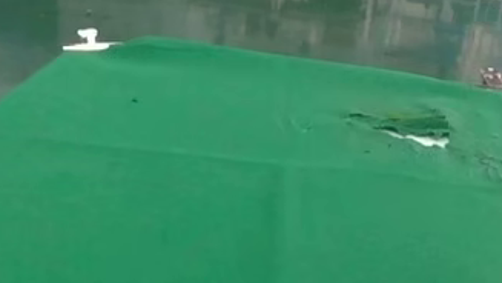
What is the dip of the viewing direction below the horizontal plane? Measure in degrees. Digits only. 26
